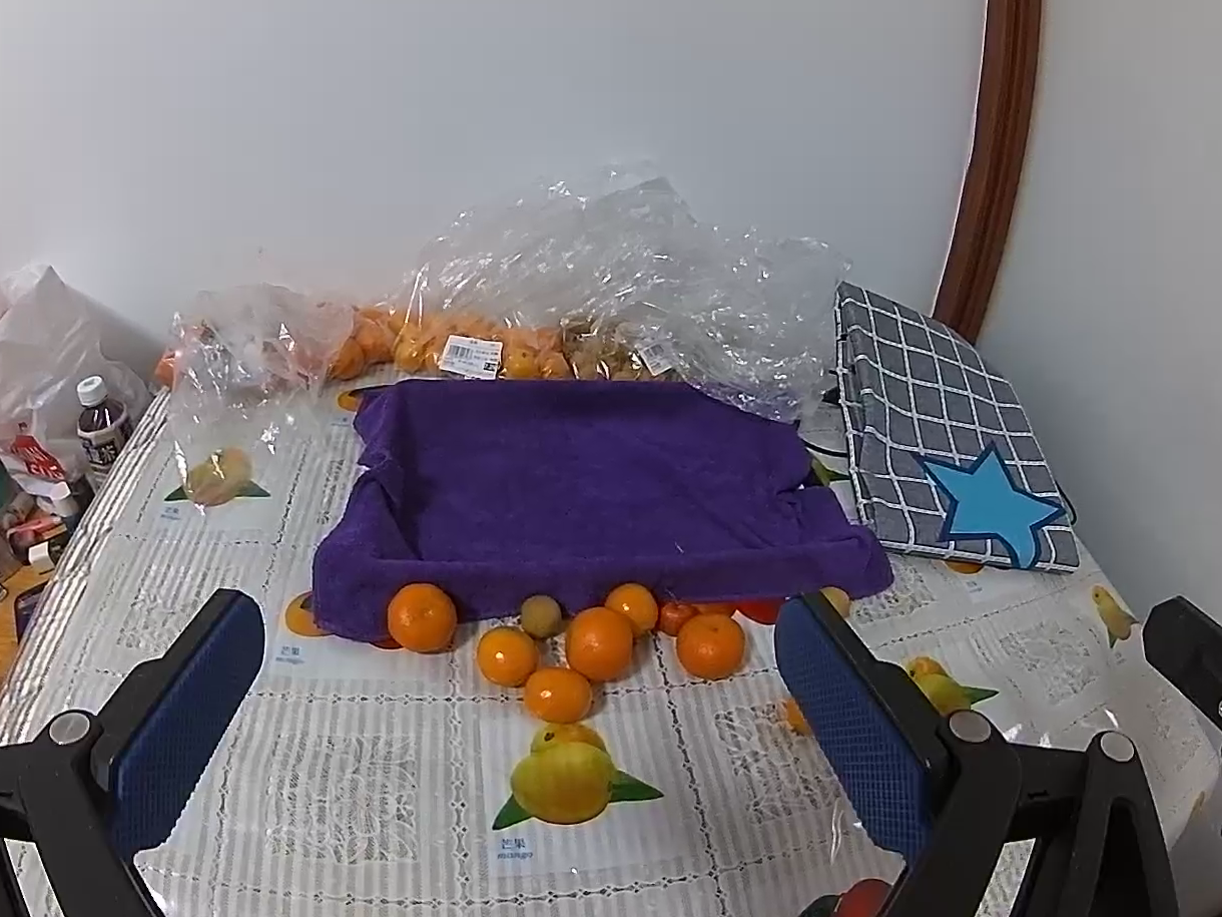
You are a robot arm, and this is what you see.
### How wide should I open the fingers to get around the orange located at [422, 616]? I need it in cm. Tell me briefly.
Width-wise, the orange located at [422, 616] comes in at 4.1 cm.

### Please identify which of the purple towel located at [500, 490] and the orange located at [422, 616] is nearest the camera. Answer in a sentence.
Of the purple towel located at [500, 490] and the orange located at [422, 616], the shallower in depth is the orange.

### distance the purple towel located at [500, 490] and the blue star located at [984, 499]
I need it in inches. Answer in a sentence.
The vector from the purple towel located at [500, 490] to the blue star located at [984, 499] has a length of 16.8 in.

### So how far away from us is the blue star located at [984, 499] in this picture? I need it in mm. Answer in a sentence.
The z-distance from the camera to the blue star located at [984, 499] is 428 mm.

